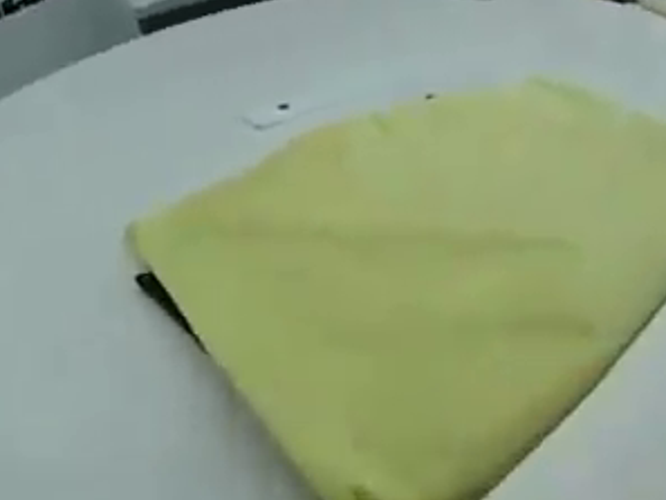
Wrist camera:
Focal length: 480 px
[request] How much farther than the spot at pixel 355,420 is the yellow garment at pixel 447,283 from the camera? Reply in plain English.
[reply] 4.5cm behind.
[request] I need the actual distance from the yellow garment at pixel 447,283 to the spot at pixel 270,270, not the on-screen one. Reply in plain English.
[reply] I'd say 7.4cm.
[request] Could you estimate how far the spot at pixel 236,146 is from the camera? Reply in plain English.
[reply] It's roughly 32.7cm from the lens.
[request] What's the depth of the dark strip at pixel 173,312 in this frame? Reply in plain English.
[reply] Somewhere near 20.2cm.
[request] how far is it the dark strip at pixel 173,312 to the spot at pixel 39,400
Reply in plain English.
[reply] ~7.4cm
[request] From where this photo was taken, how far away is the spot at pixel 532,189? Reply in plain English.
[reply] Looks like 24.3cm.
